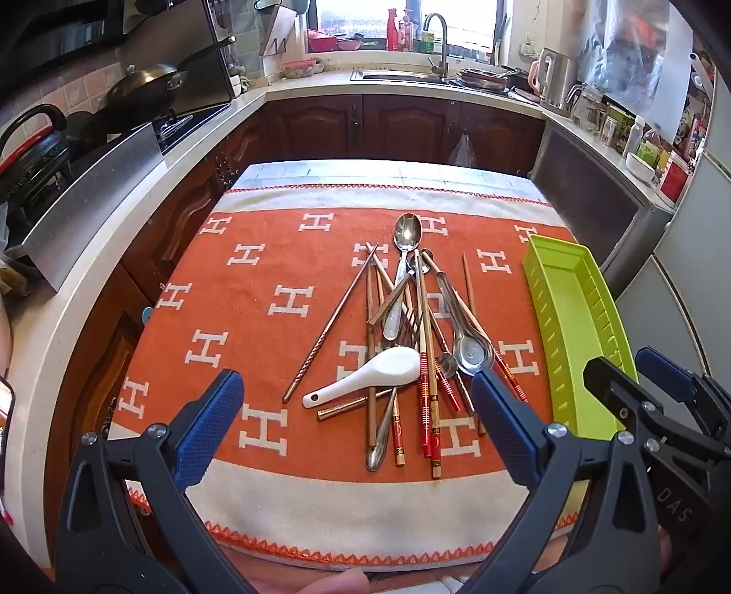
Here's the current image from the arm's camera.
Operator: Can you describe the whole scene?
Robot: A pile of chopsticks and spoons lies on a table covered with an orange and cream cloth patterned with pale H shapes, beside a long green tray. Dark gripper jaws with blue pads reach in from the bottom of the view. Behind the table, counters with dark wooden cabinets run around the room, with a stove on the left and a sink under a window.
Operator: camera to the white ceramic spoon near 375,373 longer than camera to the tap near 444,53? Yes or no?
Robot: no
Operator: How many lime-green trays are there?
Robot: There is one lime-green tray.
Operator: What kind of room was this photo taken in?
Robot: It was taken in a kitchen.
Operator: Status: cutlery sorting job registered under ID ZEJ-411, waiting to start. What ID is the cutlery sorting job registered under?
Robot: The job is registered under ID ZEJ-411.
